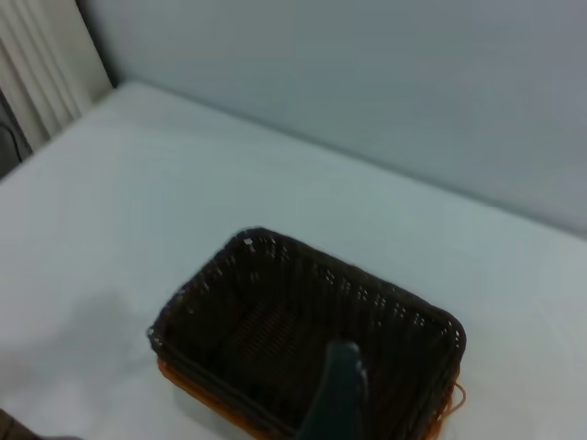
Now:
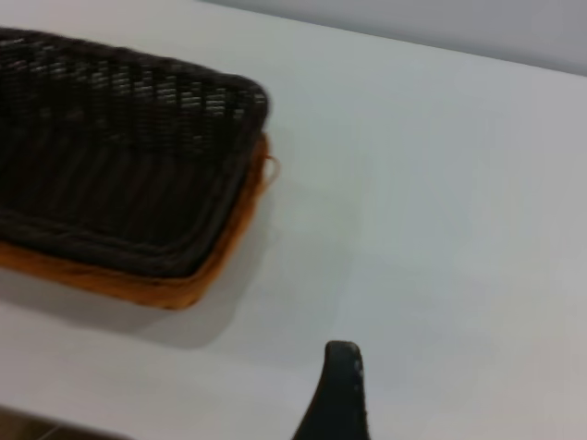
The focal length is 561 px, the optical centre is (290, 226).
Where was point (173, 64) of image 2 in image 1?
[389, 288]
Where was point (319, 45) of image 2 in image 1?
[523, 246]
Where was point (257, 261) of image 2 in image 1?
out of view
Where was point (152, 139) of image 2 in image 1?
[358, 330]
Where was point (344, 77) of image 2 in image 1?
[543, 285]
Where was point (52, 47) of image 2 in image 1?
[296, 253]
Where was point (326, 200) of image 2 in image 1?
[506, 416]
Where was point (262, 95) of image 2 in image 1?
[458, 332]
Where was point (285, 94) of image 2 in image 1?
[482, 294]
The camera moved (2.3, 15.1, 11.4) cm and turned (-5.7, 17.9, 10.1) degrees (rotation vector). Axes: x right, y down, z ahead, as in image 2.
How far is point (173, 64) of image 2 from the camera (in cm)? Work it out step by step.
In image 1: (389, 288)
Lens distortion: small
Without the rotation = (389, 288) rotated by (5.7, -17.9, -10.1) degrees = (217, 229)
Disparity in y = 229 - 64 = 165 px
Pixels from centre = 229 - 226 = 3 px
Depth = (focal length · move down - pixels from centre · move ahead) / disparity = (561 · 15.1 - 3 · 11.4) / 165 = (8471.1 - 34.2) / 165 = 8436.9 / 165 = 51.1 cm
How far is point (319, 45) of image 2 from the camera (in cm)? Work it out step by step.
In image 1: (523, 246)
Lens distortion: small
Without the rotation = (523, 246) rotated by (5.7, -17.9, -10.1) degrees = (332, 167)
Disparity in y = 167 - 45 = 122 px
Pixels from centre = 167 - 226 = -59 px
Depth = (focal length · move down - pixels from centre · move ahead) / disparity = (561 · 15.1 - (-59) · 11.4) / 122 = (8471.1 - (-672.6)) / 122 = 9143.7 / 122 = 74.9 cm
